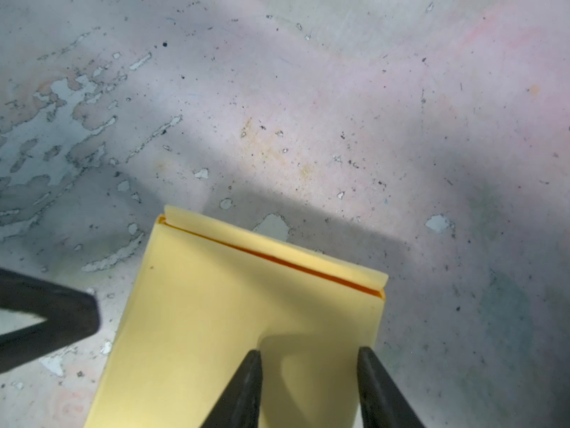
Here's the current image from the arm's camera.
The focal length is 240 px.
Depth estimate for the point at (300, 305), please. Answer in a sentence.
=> It's roughly 9.7cm from the lens.
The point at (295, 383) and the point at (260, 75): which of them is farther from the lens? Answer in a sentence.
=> The point at (260, 75) is the farther one.
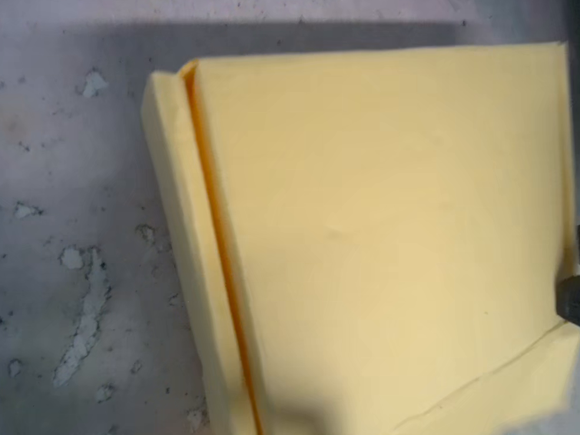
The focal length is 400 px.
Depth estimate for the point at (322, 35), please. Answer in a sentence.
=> It's roughly 16.7cm from the lens.
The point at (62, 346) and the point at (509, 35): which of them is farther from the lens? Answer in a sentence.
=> The point at (509, 35) is the farther one.
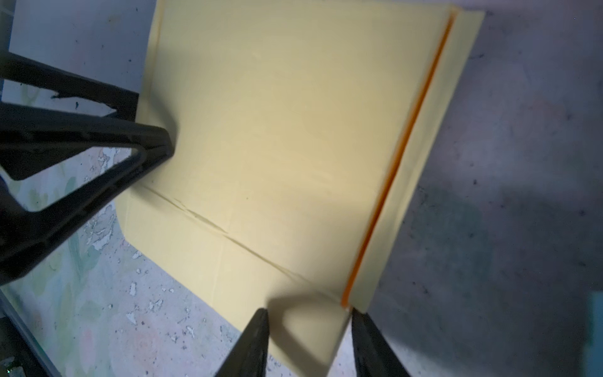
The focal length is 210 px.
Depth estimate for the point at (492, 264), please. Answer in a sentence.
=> It's roughly 9.7cm from the lens.
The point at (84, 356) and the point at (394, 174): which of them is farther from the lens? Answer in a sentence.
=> The point at (84, 356) is the farther one.
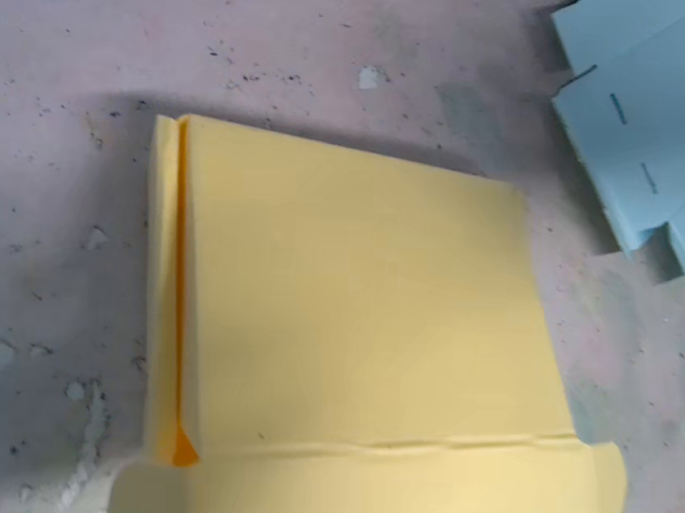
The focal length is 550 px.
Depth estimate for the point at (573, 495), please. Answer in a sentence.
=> It's roughly 19.5cm from the lens.
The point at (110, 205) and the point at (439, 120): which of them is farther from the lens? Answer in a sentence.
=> The point at (439, 120) is the farther one.
